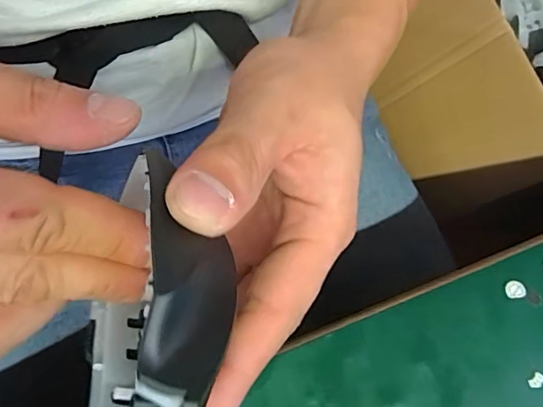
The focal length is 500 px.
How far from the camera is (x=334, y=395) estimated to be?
0.830 ft

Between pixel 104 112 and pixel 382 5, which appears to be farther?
pixel 382 5

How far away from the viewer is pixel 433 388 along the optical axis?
25.5 cm

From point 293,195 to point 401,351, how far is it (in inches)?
4.71

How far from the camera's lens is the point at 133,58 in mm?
293

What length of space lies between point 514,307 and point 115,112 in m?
0.225

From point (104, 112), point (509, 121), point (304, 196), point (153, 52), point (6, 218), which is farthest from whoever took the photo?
point (509, 121)

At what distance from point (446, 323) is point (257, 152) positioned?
162mm

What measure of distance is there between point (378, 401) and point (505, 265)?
0.101 m

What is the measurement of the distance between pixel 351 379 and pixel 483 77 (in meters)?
0.343

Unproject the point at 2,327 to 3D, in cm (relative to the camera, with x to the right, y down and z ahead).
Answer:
(-9.1, 4.2, 16.4)

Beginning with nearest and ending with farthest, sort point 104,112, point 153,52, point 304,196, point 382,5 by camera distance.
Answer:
point 104,112 → point 304,196 → point 382,5 → point 153,52

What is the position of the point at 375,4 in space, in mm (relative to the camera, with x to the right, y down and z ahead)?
(50, -97, 242)

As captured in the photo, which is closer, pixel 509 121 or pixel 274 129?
pixel 274 129

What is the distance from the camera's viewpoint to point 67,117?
0.517 ft

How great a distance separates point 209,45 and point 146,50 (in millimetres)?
44

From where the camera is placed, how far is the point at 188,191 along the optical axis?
142mm

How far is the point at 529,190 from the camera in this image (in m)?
0.468

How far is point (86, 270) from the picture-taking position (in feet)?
0.544

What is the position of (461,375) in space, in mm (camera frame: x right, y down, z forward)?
(93, 84, 259)

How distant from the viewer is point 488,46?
47.6 centimetres

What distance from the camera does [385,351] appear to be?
261 mm

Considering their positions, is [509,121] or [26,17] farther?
[509,121]
